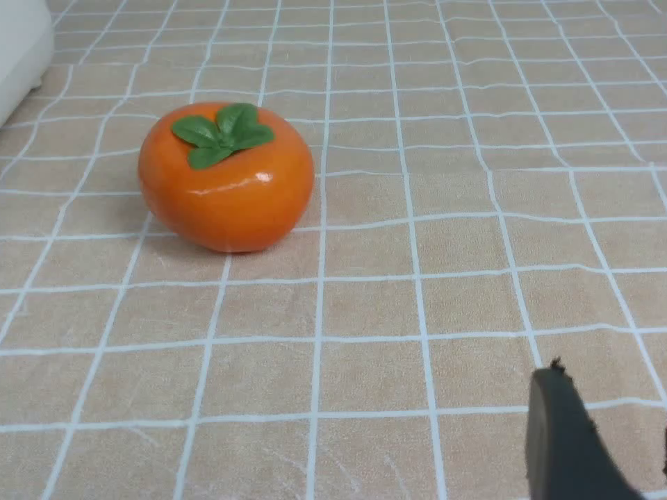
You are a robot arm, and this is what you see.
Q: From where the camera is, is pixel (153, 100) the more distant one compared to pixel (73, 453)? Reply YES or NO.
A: YES.
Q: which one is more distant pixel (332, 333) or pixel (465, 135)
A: My answer is pixel (465, 135).
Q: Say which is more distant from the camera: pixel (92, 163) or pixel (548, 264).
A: pixel (92, 163)
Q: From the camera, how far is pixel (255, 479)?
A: Around 0.235 m.
